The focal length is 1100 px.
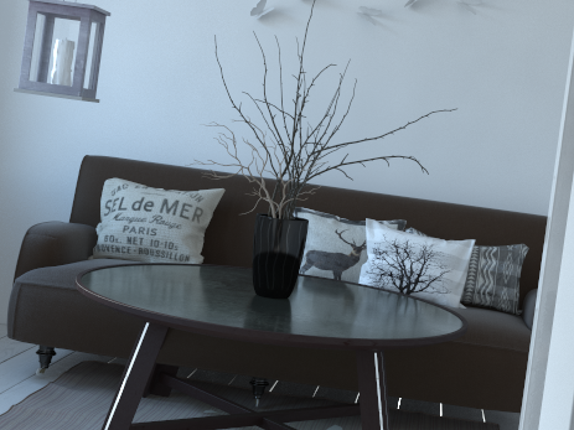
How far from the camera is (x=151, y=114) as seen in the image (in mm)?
5076

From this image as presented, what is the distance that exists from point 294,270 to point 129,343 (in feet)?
2.60

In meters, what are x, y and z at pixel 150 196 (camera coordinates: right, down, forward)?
(-0.56, -0.08, 4.67)

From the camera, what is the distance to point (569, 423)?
0.96m

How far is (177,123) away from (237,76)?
1.14 feet

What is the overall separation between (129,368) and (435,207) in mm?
1790

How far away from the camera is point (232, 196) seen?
4.79 metres

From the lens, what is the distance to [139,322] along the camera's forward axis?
4119 mm

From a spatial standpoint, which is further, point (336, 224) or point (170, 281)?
point (336, 224)

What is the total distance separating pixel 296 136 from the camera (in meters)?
4.99

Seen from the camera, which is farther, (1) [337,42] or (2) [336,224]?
(1) [337,42]

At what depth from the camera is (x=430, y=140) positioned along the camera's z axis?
4907 mm

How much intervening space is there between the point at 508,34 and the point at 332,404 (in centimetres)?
181

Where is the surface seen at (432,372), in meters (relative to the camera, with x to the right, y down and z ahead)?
(0.53, 0.57, 3.98)

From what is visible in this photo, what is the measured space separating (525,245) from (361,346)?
1.59 metres

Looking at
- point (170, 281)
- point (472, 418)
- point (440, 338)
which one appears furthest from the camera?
point (472, 418)

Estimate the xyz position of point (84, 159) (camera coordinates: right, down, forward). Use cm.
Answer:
(-88, -25, 492)

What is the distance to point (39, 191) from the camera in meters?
5.17

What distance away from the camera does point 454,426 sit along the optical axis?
4.27 m

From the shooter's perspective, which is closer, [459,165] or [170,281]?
[170,281]

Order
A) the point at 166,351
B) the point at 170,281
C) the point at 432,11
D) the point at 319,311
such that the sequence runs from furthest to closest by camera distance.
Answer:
the point at 432,11 → the point at 166,351 → the point at 170,281 → the point at 319,311

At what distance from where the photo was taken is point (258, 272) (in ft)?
12.1

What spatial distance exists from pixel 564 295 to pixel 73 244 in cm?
356
